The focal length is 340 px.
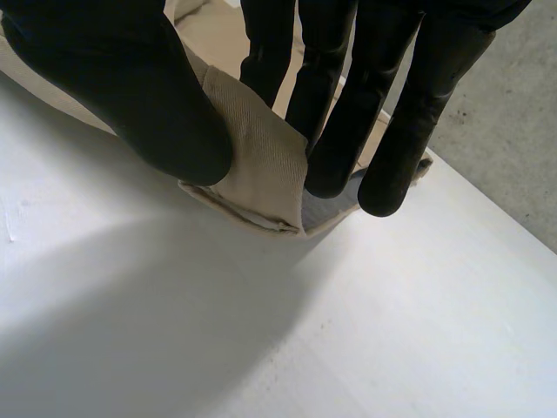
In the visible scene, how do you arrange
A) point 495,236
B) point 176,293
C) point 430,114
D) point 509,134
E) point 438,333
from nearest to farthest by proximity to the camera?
point 430,114
point 176,293
point 438,333
point 495,236
point 509,134

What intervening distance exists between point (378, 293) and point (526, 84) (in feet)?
1.633

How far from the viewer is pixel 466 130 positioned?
57.6cm

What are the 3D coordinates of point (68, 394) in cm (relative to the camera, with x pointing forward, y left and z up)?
(10.4, 6.3, -5.8)

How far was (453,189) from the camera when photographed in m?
0.493

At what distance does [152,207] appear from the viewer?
0.566 ft

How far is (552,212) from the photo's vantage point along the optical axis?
0.539 meters

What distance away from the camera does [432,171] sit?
499 mm

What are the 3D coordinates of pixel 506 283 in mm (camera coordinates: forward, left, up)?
(341, -232, -78)

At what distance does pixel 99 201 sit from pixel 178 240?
0.041m

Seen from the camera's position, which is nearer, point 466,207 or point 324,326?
point 324,326

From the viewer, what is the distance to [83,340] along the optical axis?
0.116 m

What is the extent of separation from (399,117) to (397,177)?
0.021 metres

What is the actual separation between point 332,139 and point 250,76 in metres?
0.050

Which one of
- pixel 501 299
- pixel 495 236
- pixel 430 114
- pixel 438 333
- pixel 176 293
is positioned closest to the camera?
pixel 430 114

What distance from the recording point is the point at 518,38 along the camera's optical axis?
1.667 ft

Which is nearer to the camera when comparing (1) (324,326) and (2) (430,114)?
(2) (430,114)

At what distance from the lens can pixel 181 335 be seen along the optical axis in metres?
0.134

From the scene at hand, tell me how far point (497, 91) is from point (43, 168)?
2.030 ft

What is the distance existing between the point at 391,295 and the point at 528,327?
171 mm

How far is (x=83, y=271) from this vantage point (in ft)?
0.435

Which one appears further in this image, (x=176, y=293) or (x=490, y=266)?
(x=490, y=266)

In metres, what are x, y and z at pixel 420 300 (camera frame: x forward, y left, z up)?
(0.237, -0.101, -0.066)
